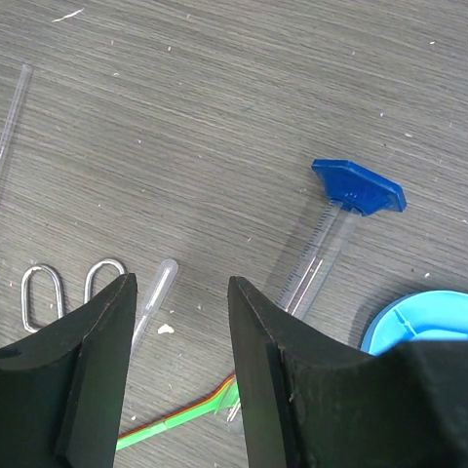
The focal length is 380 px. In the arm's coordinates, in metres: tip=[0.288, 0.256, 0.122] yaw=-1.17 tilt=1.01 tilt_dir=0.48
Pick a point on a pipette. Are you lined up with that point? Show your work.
Pipette: pixel (167, 272)
Spot straight below the gripper: (204, 286)
Error right in the image: about -0.023 m
Error up in the image: about 0.009 m
Image right, in the arm's axes = (cos(yaw), sin(yaw)) = (cos(-1.17), sin(-1.17)) = (0.390, -0.921)
Image up, in the arm's axes = (-sin(yaw), cos(yaw)) = (0.921, 0.390)
Move = error right * image right + error up * image up = -0.023 * (0.390, -0.921) + 0.009 * (0.921, 0.390) = (-0.001, 0.025) m
New position = tip + move = (0.288, 0.256) + (-0.001, 0.025) = (0.287, 0.281) m
Length of the move = sqrt((-0.001)^2 + 0.025^2) = 0.025 m
Lined up (within 0.02 m)? 0.025 >= 0.02, so no
